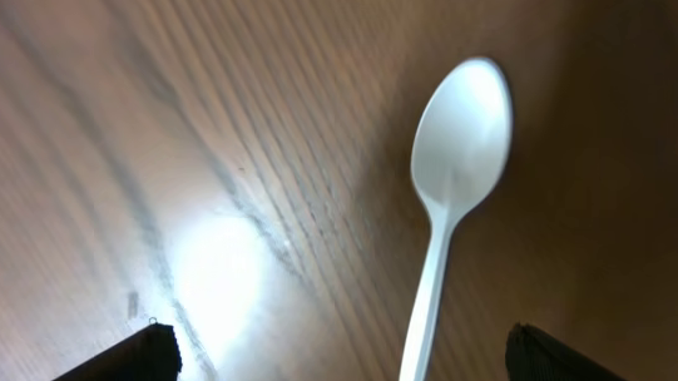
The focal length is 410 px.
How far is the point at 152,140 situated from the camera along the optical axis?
0.189m

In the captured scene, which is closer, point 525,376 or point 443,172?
point 525,376

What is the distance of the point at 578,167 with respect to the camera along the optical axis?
0.173 meters

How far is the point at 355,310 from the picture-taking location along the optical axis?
190 millimetres

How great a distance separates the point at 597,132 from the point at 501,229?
0.056m

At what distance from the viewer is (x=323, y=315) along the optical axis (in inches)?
7.57

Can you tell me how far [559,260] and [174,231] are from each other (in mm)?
177

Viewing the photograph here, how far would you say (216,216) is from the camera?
0.626 ft

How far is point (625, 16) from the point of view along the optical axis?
16.4cm

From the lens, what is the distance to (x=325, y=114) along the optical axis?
0.180 m

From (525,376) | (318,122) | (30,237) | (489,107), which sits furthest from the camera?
(30,237)

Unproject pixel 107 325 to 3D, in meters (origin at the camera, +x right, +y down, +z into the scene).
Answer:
(-0.118, 0.069, 0.204)

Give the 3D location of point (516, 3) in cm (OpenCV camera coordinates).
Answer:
(7.3, -7.6, 16.7)

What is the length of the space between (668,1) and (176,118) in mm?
211

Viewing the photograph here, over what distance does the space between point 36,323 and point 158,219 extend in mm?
92

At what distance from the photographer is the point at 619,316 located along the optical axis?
179mm

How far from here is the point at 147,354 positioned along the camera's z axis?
0.268ft

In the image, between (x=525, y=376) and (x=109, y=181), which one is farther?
(x=109, y=181)

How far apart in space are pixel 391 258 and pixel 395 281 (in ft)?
0.036

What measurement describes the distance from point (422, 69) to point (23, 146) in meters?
0.192

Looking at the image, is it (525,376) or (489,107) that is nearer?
(525,376)

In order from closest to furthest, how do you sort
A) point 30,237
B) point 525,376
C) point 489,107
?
1. point 525,376
2. point 489,107
3. point 30,237

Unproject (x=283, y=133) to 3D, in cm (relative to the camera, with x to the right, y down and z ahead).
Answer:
(-2.5, -2.5, 18.3)
